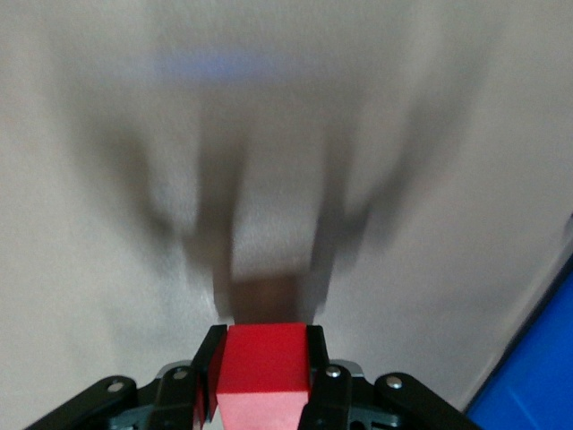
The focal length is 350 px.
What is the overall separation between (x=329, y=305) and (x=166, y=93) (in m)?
0.120

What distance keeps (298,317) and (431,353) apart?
89mm

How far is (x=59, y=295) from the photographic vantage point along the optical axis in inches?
5.81

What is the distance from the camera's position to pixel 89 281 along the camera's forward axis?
0.146 m

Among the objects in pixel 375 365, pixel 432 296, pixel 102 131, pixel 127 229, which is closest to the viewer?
pixel 102 131

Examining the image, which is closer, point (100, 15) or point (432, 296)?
point (100, 15)

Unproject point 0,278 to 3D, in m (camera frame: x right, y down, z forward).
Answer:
(-0.117, 0.025, 0.139)

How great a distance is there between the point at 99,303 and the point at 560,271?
0.229 metres

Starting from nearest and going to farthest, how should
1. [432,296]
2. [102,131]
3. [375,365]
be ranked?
[102,131], [432,296], [375,365]

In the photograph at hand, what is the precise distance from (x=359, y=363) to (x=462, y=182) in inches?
4.71

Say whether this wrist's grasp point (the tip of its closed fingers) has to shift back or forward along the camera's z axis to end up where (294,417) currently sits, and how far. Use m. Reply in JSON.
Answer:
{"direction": "back", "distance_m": 0.034}

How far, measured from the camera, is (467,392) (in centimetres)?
23.6

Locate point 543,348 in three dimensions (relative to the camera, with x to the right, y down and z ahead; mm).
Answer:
(147, 76, 198)

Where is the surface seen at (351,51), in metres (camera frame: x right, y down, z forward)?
(0.020, -0.054, 0.112)

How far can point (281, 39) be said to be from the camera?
0.354 ft

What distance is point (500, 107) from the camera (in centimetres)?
12.8

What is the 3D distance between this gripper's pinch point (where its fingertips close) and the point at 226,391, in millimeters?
41

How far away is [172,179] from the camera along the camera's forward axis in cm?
12.7

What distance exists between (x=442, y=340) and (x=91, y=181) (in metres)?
0.196

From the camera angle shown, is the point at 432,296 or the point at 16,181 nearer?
the point at 16,181

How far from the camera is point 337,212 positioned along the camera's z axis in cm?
14.4

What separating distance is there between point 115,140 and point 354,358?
166 mm

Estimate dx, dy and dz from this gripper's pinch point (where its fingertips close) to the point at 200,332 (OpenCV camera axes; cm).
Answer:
(-3.3, -0.2, 0.7)

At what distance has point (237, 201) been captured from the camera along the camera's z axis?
136mm

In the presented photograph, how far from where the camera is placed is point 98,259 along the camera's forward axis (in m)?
0.141

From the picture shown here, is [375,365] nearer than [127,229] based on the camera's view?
No

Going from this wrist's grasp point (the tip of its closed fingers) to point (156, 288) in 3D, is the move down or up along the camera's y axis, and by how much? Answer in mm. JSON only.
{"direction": "up", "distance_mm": 28}
